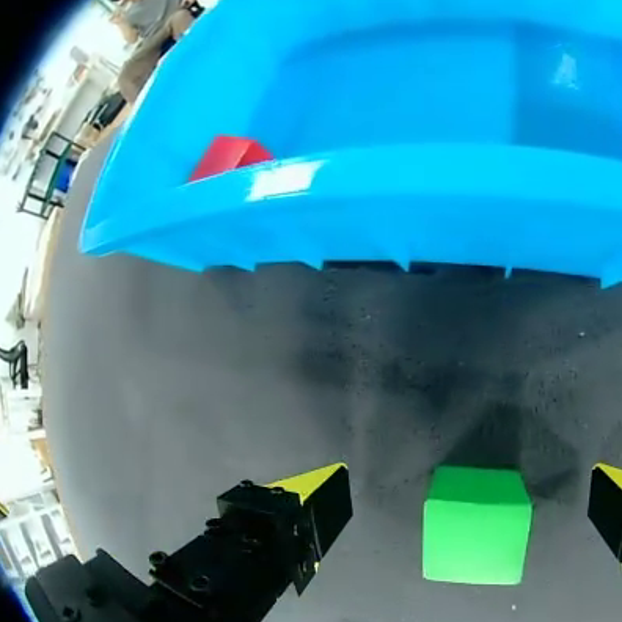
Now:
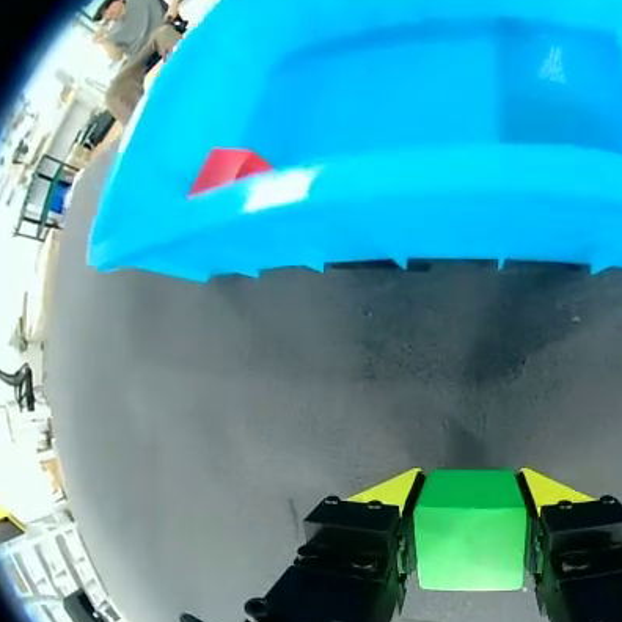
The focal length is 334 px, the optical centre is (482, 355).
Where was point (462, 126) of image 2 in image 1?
[475, 127]
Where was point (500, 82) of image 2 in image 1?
[516, 84]
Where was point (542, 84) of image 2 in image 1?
[558, 89]
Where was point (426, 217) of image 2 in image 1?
[434, 219]
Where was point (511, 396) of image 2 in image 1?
[511, 409]
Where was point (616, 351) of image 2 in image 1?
[621, 367]
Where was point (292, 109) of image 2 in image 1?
[303, 100]
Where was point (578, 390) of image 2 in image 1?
[581, 405]
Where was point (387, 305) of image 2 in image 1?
[388, 307]
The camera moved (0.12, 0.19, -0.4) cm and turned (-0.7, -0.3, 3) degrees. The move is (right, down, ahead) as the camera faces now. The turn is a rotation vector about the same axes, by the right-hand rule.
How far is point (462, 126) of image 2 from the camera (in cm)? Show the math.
Match in image 1: (475, 127)
Lens distortion: too large to triangulate
Depth ≈ 11.4 cm
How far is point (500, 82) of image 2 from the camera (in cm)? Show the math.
Match in image 1: (516, 84)
Lens distortion: too large to triangulate
Depth ≈ 11.3 cm
